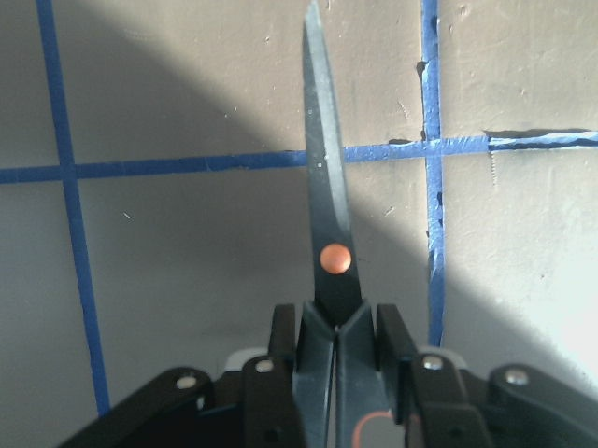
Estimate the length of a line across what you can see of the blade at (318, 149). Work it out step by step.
Actual size ≈ 9.6 cm
Opposite edges: (303, 29), (341, 324)
Size in the image = √((341 − 303)² + (324 − 29)²) = 297 px
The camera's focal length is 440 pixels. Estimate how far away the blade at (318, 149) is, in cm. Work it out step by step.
Distance from the camera = focal length × actual size / size in the image = 440 × 9.6 / 297 = 14.2 cm
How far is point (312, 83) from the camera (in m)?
0.138
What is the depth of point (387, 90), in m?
0.273
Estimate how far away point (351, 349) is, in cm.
13.8
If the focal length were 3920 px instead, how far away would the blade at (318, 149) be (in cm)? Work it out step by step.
Distance from the camera = focal length × actual size / size in the image = 3920 × 9.6 / 297 = 126.7 cm
